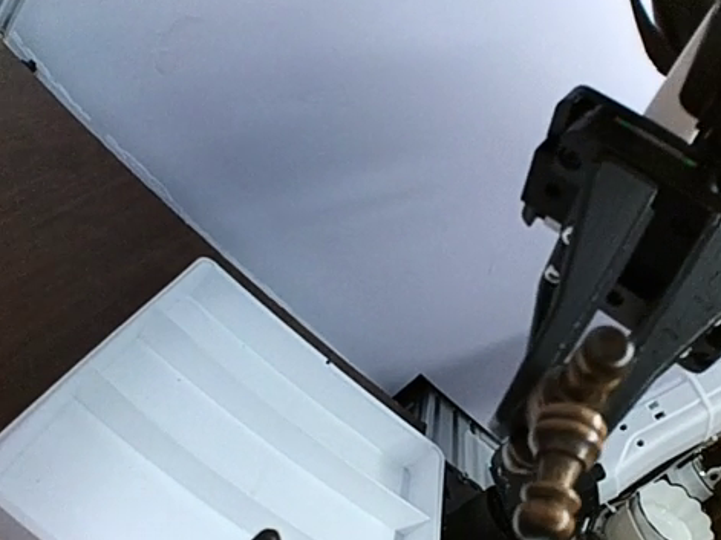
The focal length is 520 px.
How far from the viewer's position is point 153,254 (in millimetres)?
431

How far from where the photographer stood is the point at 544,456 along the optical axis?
9.7cm

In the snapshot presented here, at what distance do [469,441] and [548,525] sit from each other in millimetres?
514

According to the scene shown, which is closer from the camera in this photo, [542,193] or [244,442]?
[542,193]

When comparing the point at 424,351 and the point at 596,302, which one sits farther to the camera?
the point at 424,351

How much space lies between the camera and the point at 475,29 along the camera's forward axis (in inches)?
17.87

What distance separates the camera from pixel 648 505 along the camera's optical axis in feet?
1.852

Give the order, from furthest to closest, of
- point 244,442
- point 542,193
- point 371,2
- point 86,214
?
point 371,2 > point 86,214 > point 244,442 > point 542,193

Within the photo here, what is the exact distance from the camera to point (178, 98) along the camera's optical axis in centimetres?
52.5

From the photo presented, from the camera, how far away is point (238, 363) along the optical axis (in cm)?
40.4

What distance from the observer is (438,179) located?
1.680ft

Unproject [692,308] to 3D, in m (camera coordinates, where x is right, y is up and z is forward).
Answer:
(0.083, -0.009, 0.111)

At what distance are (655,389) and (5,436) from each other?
418mm

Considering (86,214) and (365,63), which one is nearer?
(86,214)

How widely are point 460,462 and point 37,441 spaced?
421mm

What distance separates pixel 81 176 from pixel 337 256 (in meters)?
0.277

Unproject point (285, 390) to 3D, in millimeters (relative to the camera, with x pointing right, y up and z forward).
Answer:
(-64, -100, 421)

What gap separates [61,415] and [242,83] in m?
0.376

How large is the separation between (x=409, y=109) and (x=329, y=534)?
0.387 meters

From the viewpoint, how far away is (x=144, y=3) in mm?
494

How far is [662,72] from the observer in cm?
17.4

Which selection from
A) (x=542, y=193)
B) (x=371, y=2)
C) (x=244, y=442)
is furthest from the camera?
(x=371, y=2)

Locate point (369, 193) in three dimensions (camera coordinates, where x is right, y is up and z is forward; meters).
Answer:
(0.009, 0.079, 0.529)
